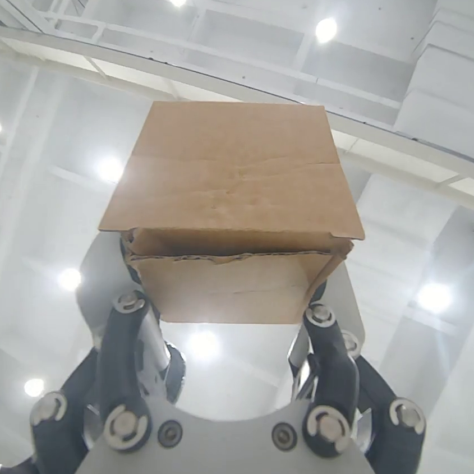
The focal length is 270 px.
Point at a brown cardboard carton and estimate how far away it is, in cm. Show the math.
Pixel: (231, 206)
Opposite edges: (106, 210), (357, 214)
Apparent size = √((357 − 106)² + (214 − 210)²) = 251 px
Real size ≈ 8.2 cm
Distance = focal length × real size ÷ apparent size = 270 × 8.2 ÷ 251 = 8.8 cm
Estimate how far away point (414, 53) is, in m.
5.213
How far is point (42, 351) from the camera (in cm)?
632.7
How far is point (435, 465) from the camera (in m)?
3.728
